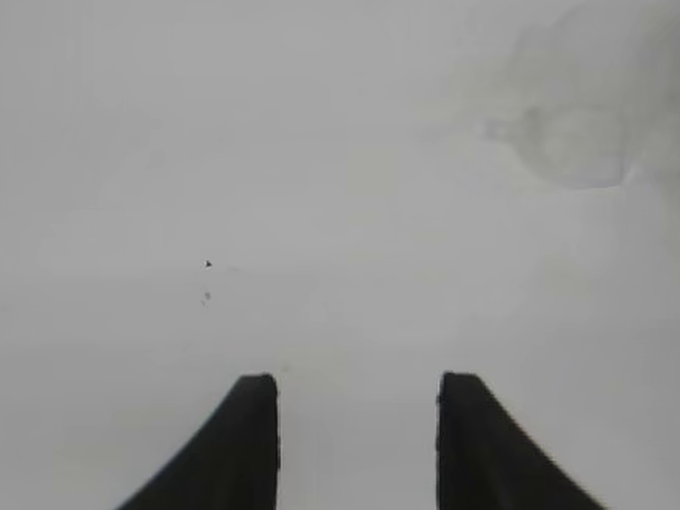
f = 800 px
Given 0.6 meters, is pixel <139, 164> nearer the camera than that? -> yes
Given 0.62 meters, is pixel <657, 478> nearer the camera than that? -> yes
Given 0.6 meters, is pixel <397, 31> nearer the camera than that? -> yes
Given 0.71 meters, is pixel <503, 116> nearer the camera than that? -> yes
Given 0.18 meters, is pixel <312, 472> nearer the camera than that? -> no
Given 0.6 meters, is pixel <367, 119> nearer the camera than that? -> yes
